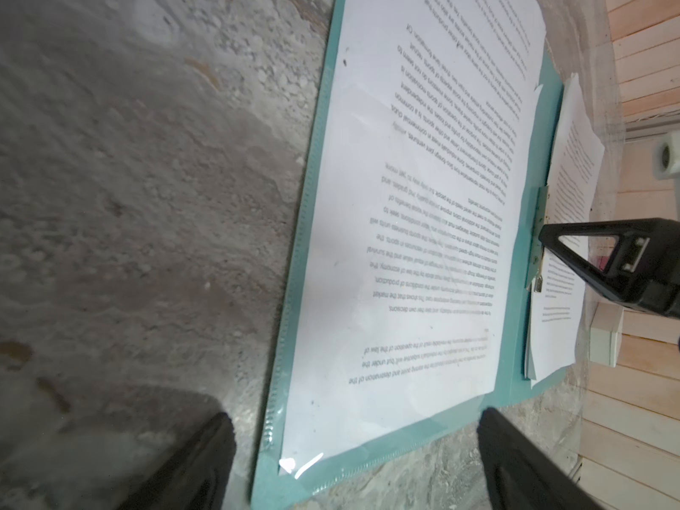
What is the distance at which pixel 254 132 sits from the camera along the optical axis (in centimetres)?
9.7

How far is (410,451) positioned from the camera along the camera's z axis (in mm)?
166

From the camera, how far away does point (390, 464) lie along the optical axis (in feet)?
0.505

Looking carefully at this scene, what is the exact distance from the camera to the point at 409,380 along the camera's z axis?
0.158 metres

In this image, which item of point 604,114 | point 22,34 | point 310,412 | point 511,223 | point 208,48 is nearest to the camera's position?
point 22,34

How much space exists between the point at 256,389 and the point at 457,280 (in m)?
0.136

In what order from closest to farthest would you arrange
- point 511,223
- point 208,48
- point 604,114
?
point 208,48, point 511,223, point 604,114

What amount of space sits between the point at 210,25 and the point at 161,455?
0.389 feet

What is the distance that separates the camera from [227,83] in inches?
3.56

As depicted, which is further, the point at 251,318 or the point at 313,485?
the point at 313,485

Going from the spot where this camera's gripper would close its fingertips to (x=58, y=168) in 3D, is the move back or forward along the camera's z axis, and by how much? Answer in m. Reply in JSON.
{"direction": "back", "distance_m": 0.023}

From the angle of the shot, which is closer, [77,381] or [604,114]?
[77,381]

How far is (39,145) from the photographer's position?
2.66 inches

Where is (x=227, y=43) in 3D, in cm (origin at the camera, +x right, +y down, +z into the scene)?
(-3.4, -6.0, 9.0)

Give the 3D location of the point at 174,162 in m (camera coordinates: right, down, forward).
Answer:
(-0.046, -0.024, 0.084)

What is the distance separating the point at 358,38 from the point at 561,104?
0.932ft

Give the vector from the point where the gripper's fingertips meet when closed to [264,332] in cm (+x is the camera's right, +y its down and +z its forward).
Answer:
(-3.1, -2.8, 1.0)

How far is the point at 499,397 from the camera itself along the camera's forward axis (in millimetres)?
244

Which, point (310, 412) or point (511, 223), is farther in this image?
point (511, 223)

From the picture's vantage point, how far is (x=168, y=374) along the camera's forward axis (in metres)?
0.085

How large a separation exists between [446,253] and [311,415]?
113 millimetres

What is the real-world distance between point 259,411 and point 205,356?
2.9 cm

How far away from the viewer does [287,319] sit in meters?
0.108

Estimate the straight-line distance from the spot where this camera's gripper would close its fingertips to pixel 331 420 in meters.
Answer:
0.037

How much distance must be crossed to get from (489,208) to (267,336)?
178mm

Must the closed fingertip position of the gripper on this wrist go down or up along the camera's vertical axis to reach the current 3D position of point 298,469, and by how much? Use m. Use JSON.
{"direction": "down", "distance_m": 0.029}

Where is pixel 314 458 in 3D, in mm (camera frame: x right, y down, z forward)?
(-11, 81, 120)
